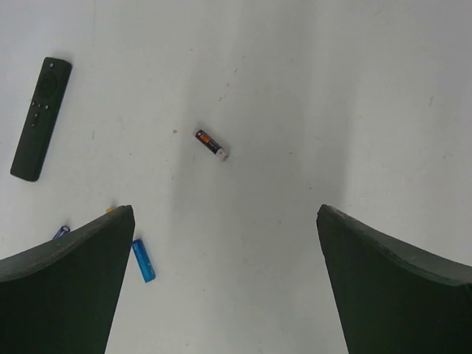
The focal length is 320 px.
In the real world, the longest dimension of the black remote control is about 15 centimetres.
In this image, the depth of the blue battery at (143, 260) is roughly 32 centimetres.
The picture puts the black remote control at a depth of 38 centimetres.
